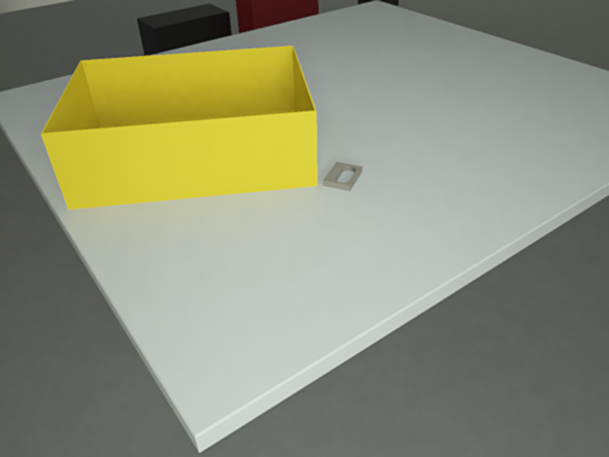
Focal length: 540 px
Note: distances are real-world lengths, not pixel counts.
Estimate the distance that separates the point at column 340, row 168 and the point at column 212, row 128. ~225 millimeters
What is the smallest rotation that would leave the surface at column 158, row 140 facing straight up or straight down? ~90 degrees
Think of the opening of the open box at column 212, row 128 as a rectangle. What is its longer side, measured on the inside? ~384 millimeters
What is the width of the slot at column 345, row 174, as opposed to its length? ~23 millimeters
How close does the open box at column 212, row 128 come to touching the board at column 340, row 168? ~9 millimeters
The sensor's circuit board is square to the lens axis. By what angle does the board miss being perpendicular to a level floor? ~38 degrees
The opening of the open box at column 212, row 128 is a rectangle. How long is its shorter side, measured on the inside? ~282 millimeters
